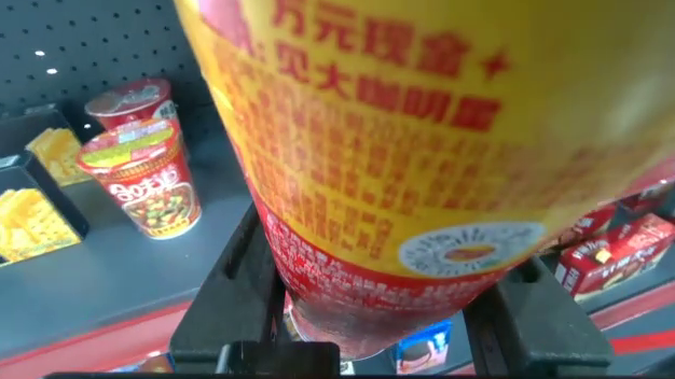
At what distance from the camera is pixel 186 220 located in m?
0.382

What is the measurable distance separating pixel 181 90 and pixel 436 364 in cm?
63.5

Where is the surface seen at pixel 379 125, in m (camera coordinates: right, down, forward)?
(0.004, -0.007, 0.038)

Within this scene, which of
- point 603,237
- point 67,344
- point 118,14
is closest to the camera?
point 67,344

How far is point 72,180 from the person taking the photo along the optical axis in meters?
0.475

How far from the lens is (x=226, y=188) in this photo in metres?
0.440

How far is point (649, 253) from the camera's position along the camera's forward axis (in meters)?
0.690

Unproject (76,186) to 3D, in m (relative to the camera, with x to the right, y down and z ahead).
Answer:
(-0.355, -0.004, 0.473)

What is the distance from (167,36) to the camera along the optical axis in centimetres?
45.5

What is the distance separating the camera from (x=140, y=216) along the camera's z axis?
35.7cm

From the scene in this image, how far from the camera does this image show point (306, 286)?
0.075m

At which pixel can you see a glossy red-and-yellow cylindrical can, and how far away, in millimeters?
(403, 156), 40 millimeters

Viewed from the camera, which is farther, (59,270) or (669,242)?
(669,242)

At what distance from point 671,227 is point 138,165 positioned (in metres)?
0.933

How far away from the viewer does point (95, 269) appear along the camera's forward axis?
35.3 cm

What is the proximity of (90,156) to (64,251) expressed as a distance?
127 mm

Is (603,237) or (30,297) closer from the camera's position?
(30,297)

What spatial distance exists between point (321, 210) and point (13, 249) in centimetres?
45.9
